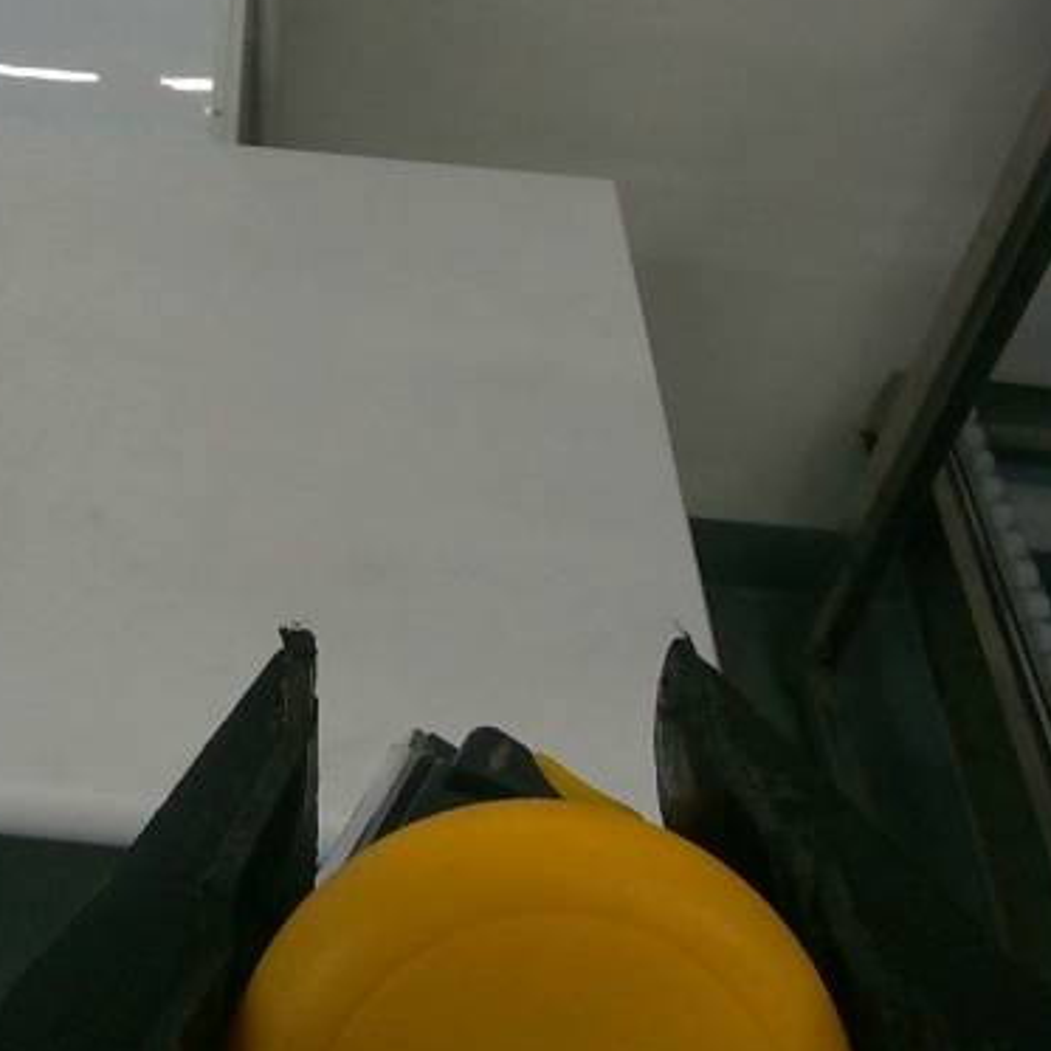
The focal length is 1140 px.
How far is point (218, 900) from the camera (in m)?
0.07
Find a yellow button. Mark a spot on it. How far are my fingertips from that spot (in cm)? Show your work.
Where the fingertips would meet: at (487, 697), depth ~ 10.1 cm
Yellow button: at (550, 956), depth ~ 6.5 cm
Ahead = object depth - fingertip depth = 6.5 - 10.1 = -3.6 cm
Right of the fingertips ~ 0.0 cm
Down from the fingertips ~ 0.7 cm
Total distance = sqrt(ahead**2 + right**2 + down**2) = sqrt((-3.6)**2 + 0.0**2 + 0.7**2) = 3.7 cm
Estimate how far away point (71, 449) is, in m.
0.51
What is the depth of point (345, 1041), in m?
0.07
